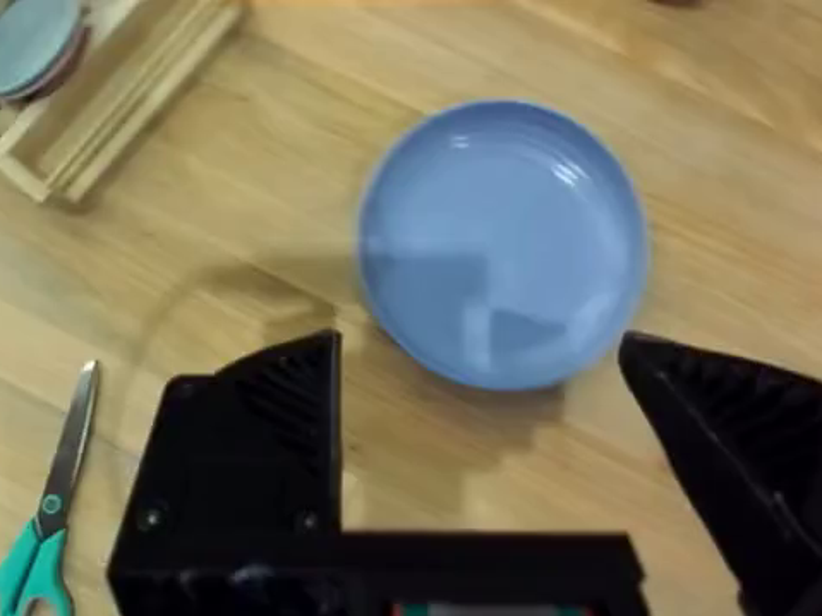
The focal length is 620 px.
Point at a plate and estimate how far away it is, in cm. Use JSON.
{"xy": [503, 242], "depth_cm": 40.8}
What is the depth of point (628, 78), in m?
0.42
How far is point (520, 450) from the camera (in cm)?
40.2
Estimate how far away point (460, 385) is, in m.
0.41
